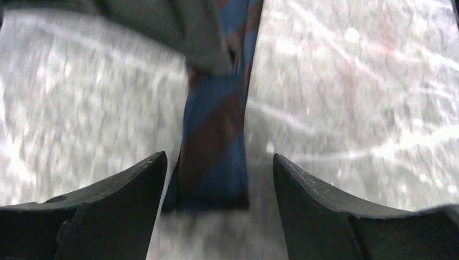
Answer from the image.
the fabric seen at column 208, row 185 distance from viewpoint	13.5 centimetres.
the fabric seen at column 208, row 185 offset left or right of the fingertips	0.6 centimetres left.
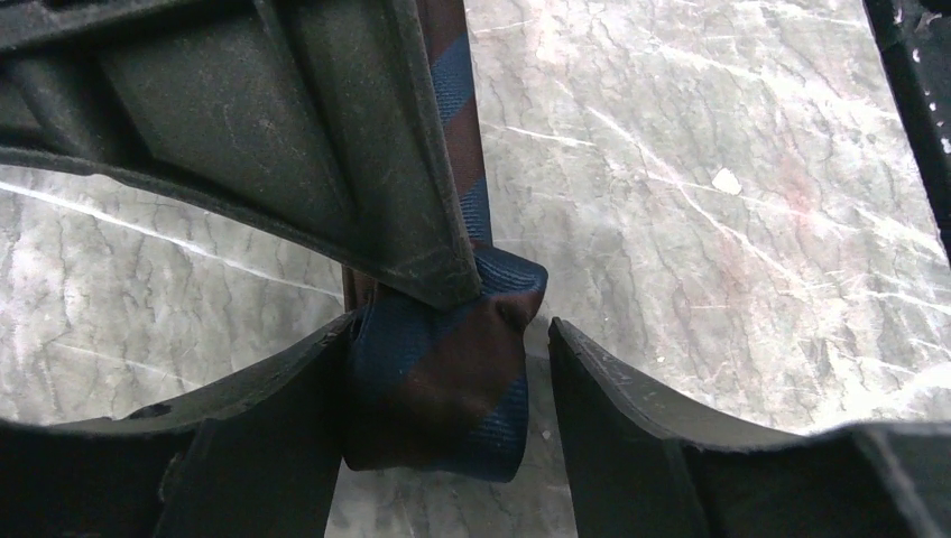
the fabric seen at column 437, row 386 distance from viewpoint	11.4 centimetres.
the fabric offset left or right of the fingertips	0.2 centimetres left.
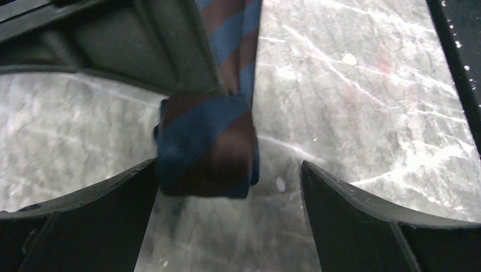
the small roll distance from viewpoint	11.0 centimetres.
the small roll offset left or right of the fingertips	1.0 centimetres left.
